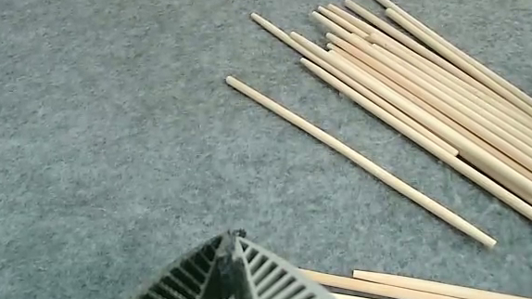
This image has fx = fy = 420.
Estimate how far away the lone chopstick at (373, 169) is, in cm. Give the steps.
Actual span ≈ 19.5 cm
Opposite edges: (227, 77), (494, 245)
Span in pixels = sqrt((494 - 227)^2 + (245 - 77)^2) = 315 px
Depth = focal length * actual span / span in pixels = 420 * 19.5 / 315 = 26.0 cm
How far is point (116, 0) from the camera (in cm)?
38.3
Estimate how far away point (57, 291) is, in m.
0.222
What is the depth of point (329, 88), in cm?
29.0
